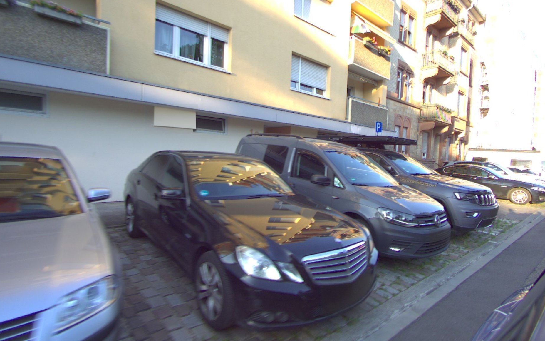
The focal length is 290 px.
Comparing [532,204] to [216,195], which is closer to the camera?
[216,195]

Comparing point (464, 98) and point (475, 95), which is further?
point (475, 95)

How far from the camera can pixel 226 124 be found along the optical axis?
31.5 feet

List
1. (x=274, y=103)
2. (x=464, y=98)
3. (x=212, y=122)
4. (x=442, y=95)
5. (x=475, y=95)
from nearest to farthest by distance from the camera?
1. (x=212, y=122)
2. (x=274, y=103)
3. (x=442, y=95)
4. (x=464, y=98)
5. (x=475, y=95)

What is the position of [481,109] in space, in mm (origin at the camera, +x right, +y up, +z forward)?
(19677, 5494, 27578)

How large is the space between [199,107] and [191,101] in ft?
0.94

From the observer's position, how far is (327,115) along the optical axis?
12.8 meters

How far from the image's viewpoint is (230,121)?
965 cm

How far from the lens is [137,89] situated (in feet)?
22.9

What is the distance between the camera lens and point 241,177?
15.5 feet

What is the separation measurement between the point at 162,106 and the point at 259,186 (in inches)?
209

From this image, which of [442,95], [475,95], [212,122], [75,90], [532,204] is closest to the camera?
[75,90]

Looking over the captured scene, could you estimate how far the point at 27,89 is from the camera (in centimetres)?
625

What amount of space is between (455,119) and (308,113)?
16624mm

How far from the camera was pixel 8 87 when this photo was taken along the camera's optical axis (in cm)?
604

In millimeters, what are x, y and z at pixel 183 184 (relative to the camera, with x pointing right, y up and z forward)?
(-1268, -197, 4139)

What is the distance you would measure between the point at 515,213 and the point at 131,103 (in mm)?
11962

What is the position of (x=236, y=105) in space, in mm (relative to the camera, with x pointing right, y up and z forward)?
(-1096, 1897, 8853)

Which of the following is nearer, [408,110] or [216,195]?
[216,195]

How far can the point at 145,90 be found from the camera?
712cm

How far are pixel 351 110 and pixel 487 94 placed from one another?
79.1 ft

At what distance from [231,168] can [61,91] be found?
16.8 feet

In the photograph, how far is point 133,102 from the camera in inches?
299
